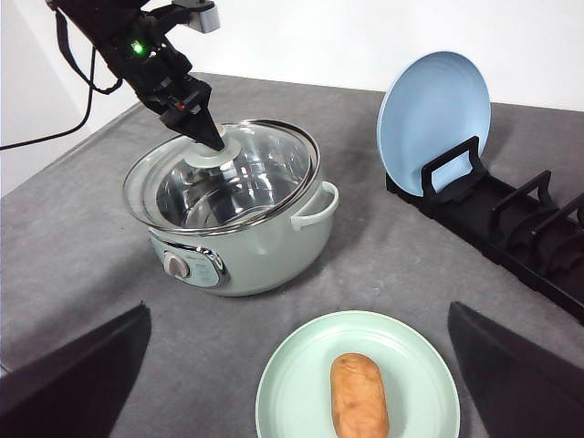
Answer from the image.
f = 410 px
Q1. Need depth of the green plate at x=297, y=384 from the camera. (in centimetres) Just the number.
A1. 45.2

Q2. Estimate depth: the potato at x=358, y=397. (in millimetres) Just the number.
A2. 393

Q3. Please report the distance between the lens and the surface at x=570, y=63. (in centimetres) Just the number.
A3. 68.3

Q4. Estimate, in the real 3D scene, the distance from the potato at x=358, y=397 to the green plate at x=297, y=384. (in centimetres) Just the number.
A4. 8.4

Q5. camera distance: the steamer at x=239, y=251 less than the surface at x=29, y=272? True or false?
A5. true

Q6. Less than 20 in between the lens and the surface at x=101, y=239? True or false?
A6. false

